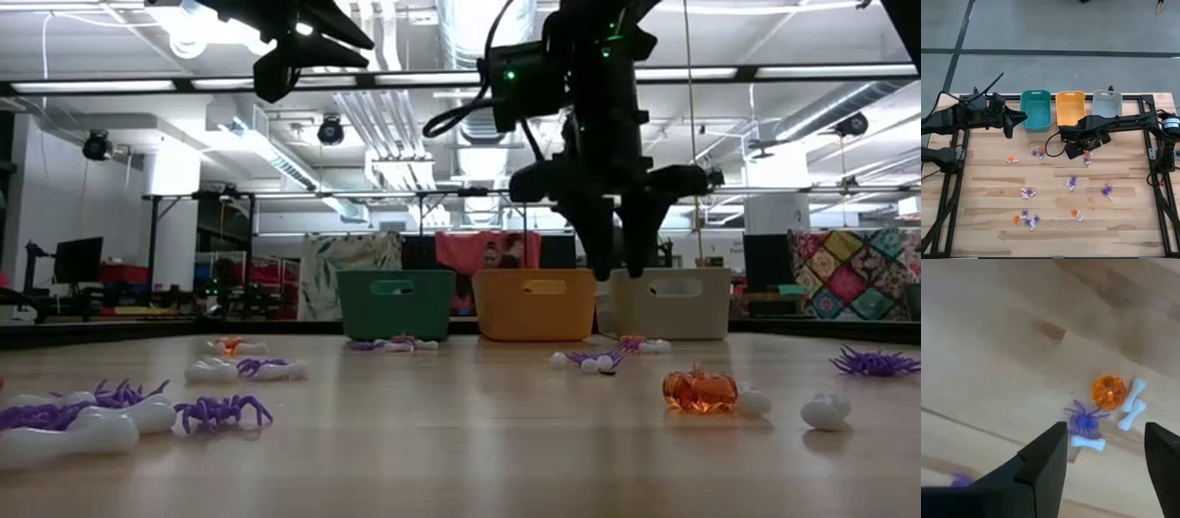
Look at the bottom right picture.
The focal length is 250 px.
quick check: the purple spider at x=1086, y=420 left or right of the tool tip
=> left
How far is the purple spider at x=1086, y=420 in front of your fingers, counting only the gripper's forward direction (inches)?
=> ~2.4 in
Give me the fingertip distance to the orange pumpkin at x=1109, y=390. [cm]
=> ~6.3 cm
